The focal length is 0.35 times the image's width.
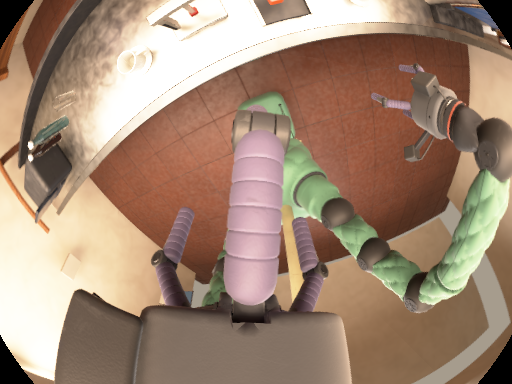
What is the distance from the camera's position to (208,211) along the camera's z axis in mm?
2491

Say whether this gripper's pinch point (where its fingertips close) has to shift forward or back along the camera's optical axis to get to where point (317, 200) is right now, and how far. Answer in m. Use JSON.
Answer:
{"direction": "forward", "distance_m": 0.443}

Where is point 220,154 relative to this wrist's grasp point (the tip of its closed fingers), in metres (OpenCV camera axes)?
(-0.388, -0.417, 1.776)

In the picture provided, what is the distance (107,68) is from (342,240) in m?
1.091

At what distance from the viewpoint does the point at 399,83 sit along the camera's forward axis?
1.254 metres

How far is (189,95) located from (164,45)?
1.188 meters

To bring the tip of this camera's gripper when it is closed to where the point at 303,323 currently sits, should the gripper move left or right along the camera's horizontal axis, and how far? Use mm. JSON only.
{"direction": "right", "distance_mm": 18}

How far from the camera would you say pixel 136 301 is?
2138 millimetres

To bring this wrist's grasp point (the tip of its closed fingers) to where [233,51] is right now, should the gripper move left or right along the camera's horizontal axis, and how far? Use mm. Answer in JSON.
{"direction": "left", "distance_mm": 67}

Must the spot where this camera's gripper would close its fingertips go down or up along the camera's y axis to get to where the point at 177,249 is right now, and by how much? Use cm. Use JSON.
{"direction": "down", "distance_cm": 4.0}

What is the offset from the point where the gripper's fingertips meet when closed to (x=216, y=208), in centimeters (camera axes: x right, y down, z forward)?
(-55.2, 23.4, 232.1)

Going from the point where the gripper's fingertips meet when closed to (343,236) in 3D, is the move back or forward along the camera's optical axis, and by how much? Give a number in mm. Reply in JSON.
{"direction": "forward", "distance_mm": 336}

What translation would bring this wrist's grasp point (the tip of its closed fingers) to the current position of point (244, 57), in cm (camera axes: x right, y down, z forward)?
(-2.9, -42.3, 31.3)

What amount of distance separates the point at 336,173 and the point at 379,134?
762 mm

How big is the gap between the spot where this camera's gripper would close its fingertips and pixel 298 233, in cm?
5.3

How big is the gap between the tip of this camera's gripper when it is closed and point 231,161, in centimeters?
188.9

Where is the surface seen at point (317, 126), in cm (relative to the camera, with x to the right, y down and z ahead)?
(64.6, -68.8, 169.3)

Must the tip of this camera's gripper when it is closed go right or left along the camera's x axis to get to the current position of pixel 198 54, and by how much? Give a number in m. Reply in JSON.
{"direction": "left", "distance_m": 0.187}

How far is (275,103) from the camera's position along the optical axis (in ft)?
4.502

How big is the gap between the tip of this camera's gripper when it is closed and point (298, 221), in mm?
52
